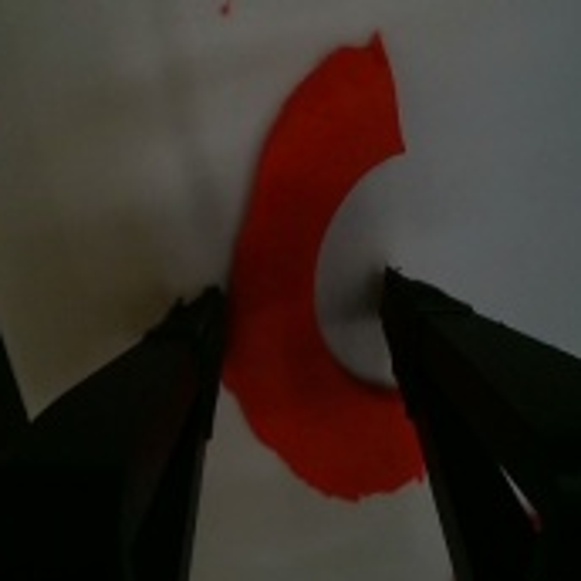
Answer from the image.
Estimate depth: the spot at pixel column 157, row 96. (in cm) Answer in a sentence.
In this image, the depth of the spot at pixel column 157, row 96 is roughly 13.3 cm.

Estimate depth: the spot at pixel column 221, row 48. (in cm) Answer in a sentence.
The estimated depth of the spot at pixel column 221, row 48 from the camera is 13.2 cm.

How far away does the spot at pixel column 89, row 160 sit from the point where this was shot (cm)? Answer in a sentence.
From the viewpoint of this photo, the spot at pixel column 89, row 160 is 13.6 cm away.

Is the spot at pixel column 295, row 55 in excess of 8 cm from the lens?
Yes.

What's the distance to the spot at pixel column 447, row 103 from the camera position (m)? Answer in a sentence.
The distance between the lens and the spot at pixel column 447, row 103 is 0.143 m.

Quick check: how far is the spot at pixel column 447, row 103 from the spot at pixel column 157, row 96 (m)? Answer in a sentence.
The straight-line distance between the spot at pixel column 447, row 103 and the spot at pixel column 157, row 96 is 0.078 m.

